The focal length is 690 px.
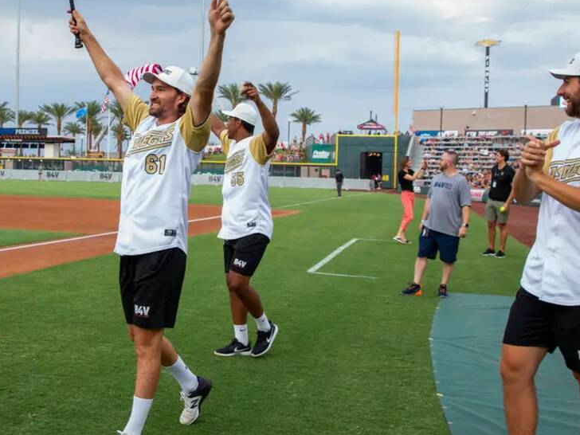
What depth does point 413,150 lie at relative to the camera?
60.3m

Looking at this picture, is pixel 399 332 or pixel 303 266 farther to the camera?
pixel 303 266

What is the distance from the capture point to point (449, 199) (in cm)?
1008

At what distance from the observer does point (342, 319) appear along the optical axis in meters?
8.38

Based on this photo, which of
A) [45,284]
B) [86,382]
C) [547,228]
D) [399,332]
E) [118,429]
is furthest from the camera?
[45,284]

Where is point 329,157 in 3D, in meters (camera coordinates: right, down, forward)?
(3.72, -5.76, 66.48)

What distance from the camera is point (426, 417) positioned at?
16.7 ft

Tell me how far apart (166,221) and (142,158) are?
0.45m

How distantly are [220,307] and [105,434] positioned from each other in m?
4.26

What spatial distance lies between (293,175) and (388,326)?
52.6 m

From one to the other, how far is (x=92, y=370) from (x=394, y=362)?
274 cm

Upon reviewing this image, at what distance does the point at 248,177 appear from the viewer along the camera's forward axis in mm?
6462

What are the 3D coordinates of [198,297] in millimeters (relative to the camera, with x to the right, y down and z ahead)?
(-1215, 1063, 9176)

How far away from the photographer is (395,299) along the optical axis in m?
9.89

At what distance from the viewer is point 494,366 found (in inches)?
262

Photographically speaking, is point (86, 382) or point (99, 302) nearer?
point (86, 382)

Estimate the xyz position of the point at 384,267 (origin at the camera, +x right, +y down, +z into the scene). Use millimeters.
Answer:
(1732, 916, 13063)

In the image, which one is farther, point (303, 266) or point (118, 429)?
point (303, 266)

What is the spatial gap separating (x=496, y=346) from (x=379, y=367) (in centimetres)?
172

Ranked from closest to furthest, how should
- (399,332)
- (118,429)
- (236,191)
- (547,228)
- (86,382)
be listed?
(547,228) < (118,429) < (86,382) < (236,191) < (399,332)

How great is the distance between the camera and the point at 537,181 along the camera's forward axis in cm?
350

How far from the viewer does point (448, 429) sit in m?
4.92

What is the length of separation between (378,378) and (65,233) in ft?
40.8
